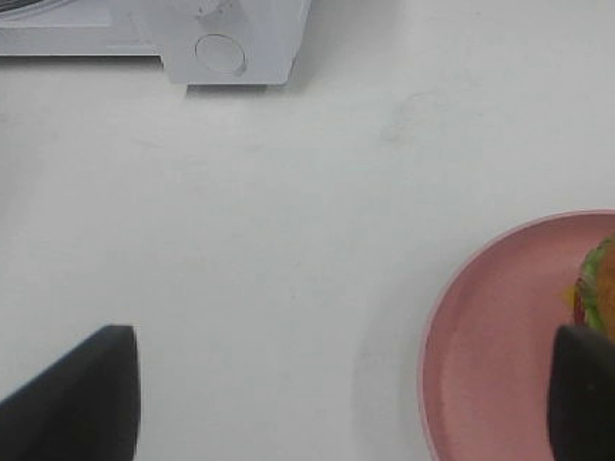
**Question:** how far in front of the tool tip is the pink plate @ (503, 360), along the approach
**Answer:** about 21.7 cm

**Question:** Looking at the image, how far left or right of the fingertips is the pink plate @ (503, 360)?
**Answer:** right: 8.7 cm

